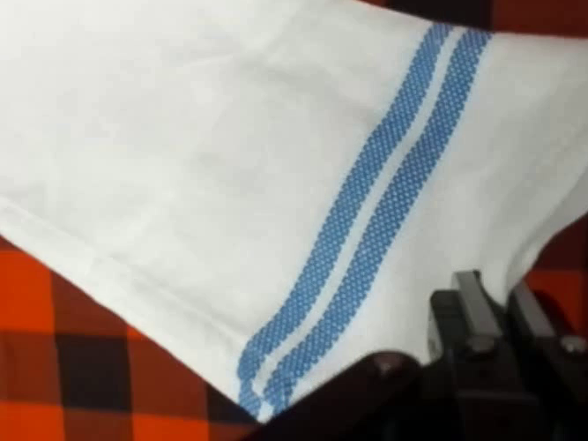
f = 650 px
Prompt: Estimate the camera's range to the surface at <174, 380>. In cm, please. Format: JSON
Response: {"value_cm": 31.6}

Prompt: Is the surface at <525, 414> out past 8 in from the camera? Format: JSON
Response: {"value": false}

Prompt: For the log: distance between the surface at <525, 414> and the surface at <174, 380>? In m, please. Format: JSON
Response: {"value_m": 0.244}

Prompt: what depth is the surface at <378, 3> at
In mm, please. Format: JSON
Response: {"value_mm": 251}

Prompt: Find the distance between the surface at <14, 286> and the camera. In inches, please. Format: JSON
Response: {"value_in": 13.3}

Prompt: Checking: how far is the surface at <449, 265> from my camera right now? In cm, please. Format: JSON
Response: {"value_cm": 16.7}

